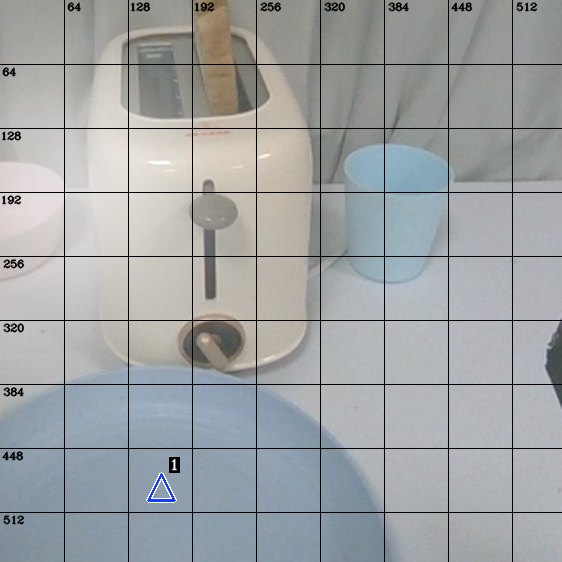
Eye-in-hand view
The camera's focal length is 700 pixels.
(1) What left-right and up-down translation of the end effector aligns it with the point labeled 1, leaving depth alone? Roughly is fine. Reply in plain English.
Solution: 2 cm to the left and 26 cm down in the gripper frame.
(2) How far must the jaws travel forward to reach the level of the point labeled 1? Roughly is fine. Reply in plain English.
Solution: I'd say 16 cm.
